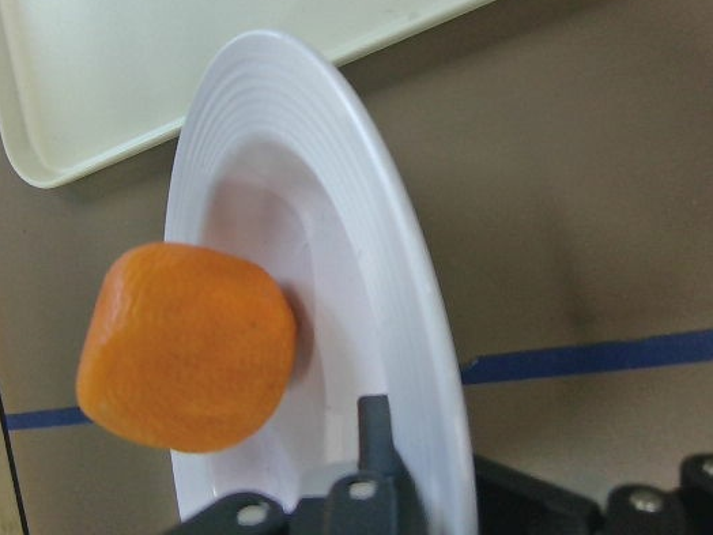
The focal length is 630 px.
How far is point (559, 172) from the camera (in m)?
0.212
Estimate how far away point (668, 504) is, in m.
0.103
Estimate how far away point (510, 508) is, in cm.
10.8
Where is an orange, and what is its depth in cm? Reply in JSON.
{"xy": [187, 361], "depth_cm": 20.5}
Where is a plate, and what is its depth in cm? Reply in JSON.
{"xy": [286, 184], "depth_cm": 20.1}
